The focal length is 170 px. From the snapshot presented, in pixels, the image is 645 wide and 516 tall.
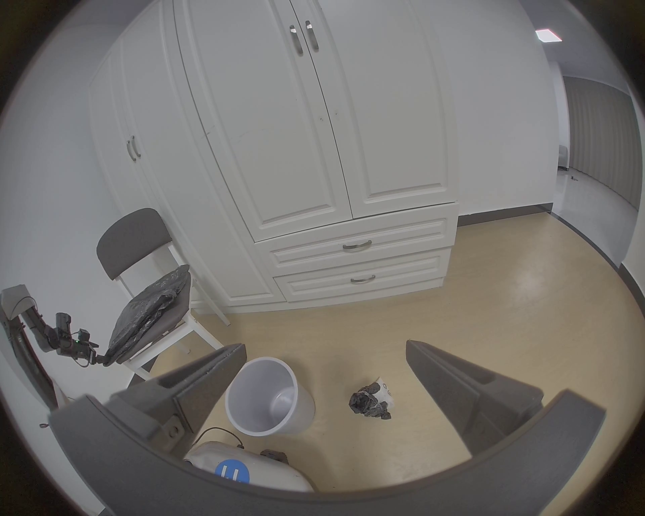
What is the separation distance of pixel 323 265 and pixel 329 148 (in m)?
0.436

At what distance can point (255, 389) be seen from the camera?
48.4 centimetres

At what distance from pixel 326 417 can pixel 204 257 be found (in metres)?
0.854

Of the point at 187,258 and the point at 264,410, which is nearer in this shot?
the point at 264,410

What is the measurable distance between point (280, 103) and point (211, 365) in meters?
0.601

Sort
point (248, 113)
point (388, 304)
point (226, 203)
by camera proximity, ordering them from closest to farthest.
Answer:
point (248, 113)
point (226, 203)
point (388, 304)

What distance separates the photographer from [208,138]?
17.50 inches

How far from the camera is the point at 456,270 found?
0.819 m

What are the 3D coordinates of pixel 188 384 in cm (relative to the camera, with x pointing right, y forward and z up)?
(-4.9, 4.5, -4.6)

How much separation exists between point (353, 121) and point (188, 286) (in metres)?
0.823

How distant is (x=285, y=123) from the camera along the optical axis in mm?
428

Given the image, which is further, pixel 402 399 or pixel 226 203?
pixel 226 203

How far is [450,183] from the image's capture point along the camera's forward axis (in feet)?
1.591

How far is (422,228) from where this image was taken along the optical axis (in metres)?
0.579

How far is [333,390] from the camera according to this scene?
1.793 ft

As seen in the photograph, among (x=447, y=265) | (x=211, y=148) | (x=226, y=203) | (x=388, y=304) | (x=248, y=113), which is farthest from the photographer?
(x=388, y=304)

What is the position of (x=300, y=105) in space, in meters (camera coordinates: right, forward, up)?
(-0.062, 0.397, 0.437)

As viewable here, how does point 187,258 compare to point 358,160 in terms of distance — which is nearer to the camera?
point 358,160

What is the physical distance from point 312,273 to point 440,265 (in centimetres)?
57.3

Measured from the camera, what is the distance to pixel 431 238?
1.971 feet

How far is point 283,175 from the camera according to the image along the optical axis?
1.718 ft

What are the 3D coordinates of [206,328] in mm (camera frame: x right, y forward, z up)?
(-756, 962, -459)

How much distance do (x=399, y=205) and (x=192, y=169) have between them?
76.4 centimetres
